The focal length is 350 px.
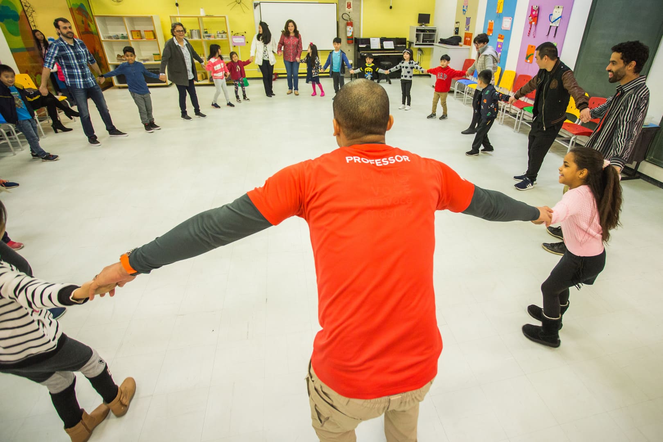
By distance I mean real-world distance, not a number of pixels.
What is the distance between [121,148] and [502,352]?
568 centimetres

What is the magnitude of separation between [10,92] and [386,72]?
7521 mm

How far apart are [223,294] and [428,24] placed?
11269 millimetres

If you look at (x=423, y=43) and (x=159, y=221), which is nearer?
(x=159, y=221)

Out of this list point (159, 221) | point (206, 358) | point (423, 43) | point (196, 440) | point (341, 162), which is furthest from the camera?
point (423, 43)

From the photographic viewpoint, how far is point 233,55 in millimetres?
7895

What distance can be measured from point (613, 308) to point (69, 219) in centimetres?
468

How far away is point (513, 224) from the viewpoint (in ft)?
10.9

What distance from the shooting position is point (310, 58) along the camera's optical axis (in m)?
8.09

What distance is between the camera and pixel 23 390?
6.28 ft

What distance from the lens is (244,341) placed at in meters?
2.17

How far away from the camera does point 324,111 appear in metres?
7.20

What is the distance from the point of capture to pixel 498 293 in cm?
250

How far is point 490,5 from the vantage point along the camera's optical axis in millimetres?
7559

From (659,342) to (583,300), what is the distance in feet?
1.42

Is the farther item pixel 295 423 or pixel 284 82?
pixel 284 82

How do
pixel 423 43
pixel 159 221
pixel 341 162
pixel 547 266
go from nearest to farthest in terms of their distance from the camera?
pixel 341 162 → pixel 547 266 → pixel 159 221 → pixel 423 43

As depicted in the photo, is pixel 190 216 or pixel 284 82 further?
pixel 284 82

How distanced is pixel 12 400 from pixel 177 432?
958 millimetres

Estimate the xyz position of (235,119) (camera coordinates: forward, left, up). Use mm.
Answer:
(6770, 1863, 1958)

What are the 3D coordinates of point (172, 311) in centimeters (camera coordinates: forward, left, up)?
(239, 109, -62)

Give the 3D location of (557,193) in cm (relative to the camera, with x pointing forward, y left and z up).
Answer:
(388, -250, 31)

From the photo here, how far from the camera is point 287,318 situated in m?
2.32
